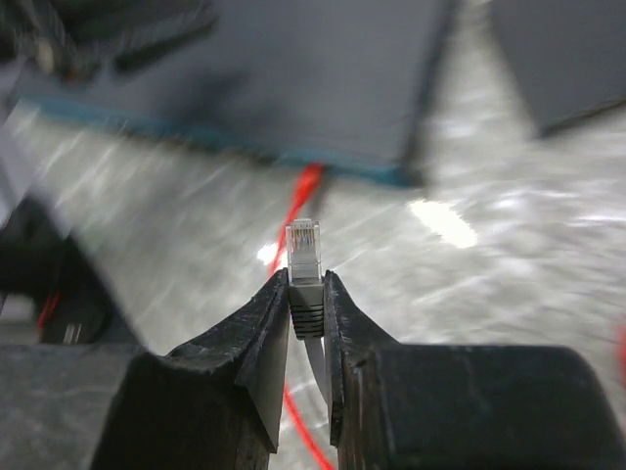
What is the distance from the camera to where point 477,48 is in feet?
0.935

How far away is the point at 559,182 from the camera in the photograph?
0.248m

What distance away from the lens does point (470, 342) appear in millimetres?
250

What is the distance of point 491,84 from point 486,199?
0.086 meters

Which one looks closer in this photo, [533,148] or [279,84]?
[533,148]

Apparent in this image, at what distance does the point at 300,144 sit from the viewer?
0.274 meters

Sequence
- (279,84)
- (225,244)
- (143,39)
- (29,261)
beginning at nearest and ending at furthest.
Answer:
(143,39) → (279,84) → (225,244) → (29,261)

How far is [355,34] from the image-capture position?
27.5 cm

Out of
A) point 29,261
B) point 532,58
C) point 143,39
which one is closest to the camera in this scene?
point 143,39

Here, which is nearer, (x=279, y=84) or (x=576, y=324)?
(x=576, y=324)

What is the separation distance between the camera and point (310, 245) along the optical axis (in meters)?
0.142

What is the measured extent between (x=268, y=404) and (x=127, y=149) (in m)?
0.389

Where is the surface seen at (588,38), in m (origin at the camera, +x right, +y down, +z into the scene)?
(0.165, -0.120, 0.235)

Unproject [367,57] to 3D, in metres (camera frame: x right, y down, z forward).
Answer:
(0.033, -0.123, 0.268)

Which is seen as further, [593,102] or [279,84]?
[279,84]

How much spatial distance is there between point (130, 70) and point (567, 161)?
304 millimetres

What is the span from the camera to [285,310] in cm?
11.9

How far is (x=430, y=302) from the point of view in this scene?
26.3cm

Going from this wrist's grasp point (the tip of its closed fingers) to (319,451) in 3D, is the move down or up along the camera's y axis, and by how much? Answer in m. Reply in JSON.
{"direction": "down", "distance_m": 0.136}

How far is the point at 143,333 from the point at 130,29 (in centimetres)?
25.3

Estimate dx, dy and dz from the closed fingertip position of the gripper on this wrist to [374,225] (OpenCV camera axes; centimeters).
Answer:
(4.5, -2.4, 13.9)

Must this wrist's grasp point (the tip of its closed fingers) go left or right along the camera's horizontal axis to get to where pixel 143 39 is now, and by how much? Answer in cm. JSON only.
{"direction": "left", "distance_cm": 9.3}

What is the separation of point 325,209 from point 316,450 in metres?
0.176

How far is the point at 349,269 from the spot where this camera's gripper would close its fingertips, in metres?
0.142

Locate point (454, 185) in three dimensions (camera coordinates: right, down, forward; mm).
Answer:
(95, -34, 273)

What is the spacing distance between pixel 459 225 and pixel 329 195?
0.331ft

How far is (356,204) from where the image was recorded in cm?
29.6
